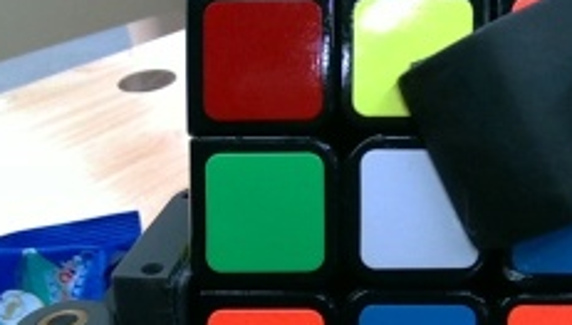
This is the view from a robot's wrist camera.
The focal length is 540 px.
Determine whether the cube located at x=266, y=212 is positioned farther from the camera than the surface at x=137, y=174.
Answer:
No.
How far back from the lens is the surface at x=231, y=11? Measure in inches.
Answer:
2.8 inches.
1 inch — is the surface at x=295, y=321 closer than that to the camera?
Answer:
No.
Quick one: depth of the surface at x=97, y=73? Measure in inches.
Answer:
19.8 inches.
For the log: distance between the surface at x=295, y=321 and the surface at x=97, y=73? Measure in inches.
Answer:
18.6 inches.
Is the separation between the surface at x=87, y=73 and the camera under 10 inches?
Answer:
No.
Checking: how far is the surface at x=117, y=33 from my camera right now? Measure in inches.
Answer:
72.6 inches.
